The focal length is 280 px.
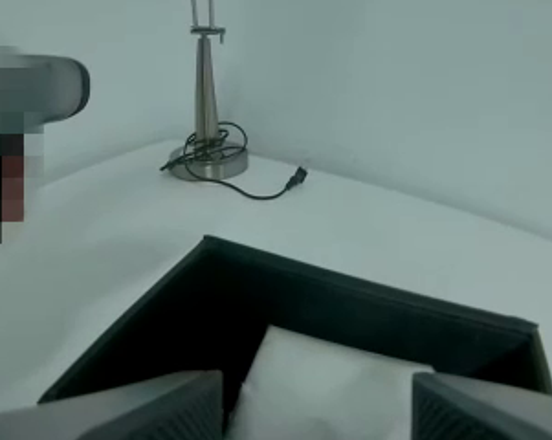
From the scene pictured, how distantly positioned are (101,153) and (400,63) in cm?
66.4

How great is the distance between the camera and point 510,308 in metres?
0.23

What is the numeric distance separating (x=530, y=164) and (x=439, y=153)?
14.8 centimetres

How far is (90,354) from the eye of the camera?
3.92 inches

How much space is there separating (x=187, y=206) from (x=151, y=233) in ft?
0.25

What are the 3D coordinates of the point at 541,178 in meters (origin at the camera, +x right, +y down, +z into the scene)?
(0.406, -0.071, 0.315)

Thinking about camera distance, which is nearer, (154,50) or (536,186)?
(536,186)

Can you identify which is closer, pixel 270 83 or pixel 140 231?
pixel 140 231

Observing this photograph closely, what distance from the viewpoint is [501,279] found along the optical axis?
26.5 centimetres

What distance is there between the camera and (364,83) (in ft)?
1.41

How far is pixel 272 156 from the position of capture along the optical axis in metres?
0.61

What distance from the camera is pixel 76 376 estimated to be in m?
0.09

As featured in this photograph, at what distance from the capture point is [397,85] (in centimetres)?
40.0

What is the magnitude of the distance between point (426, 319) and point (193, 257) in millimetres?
134

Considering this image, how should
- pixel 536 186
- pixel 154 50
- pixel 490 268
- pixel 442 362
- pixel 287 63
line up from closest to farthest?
pixel 442 362 < pixel 490 268 < pixel 536 186 < pixel 287 63 < pixel 154 50

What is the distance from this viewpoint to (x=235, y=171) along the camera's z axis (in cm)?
50.1

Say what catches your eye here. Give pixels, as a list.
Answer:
- tissue (331, 409)

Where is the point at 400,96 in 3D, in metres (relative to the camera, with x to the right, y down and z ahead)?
(0.198, -0.205, 0.405)
